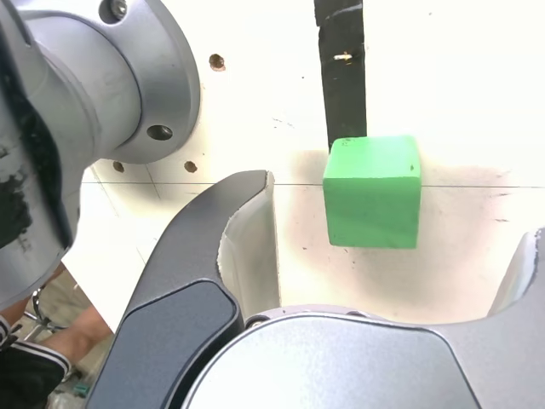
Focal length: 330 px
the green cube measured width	4 cm.
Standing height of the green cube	4 cm.
